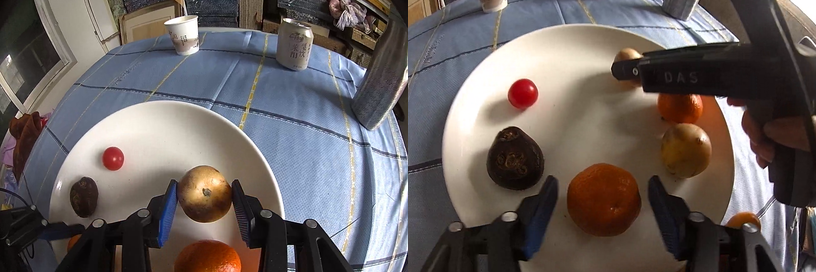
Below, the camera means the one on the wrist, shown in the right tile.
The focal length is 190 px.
### Before I do anything, I need to know how wide the big orange located at (604, 198) is. No need to be exact. Tell me briefly.
It's about 44 millimetres across.

### What's the distance between the white plate located at (574, 58) and the yellow-brown fruit located at (685, 149)? No need to be exact. Tell me briefly.
Straight line: 155 millimetres.

